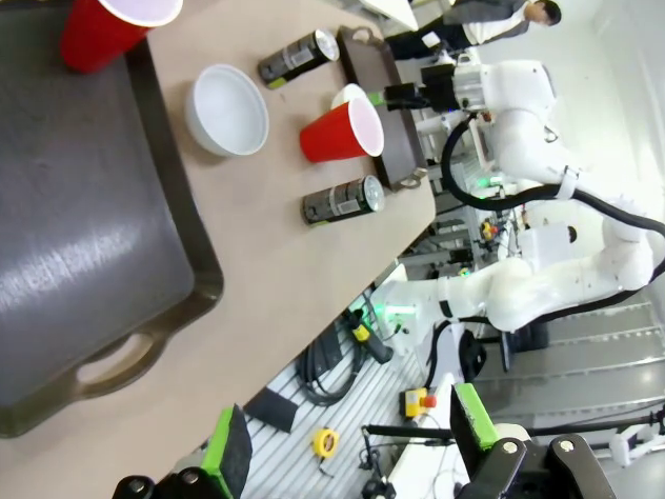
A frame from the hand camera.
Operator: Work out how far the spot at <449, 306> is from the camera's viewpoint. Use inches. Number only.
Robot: 37.3
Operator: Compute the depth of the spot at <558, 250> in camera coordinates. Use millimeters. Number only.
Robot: 2154
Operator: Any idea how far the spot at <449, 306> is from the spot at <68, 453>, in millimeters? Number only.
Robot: 887
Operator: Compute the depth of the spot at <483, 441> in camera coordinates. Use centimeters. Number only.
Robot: 8.6
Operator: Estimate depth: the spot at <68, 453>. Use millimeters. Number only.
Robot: 236
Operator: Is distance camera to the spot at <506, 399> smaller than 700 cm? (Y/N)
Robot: Y
